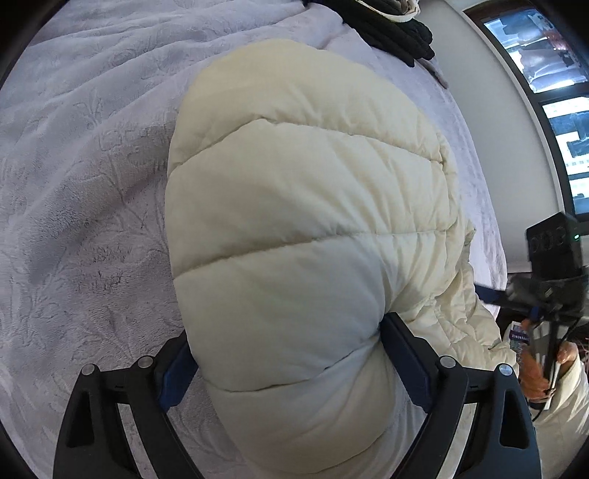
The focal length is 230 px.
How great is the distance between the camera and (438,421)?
1.68 inches

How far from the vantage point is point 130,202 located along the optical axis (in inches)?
4.47

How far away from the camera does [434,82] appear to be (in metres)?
0.398

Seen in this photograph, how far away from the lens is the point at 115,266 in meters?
0.106

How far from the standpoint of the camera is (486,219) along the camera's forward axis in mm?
413

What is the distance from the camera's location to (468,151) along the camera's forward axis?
16.18 inches

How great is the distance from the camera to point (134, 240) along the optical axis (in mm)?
113

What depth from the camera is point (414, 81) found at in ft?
1.129
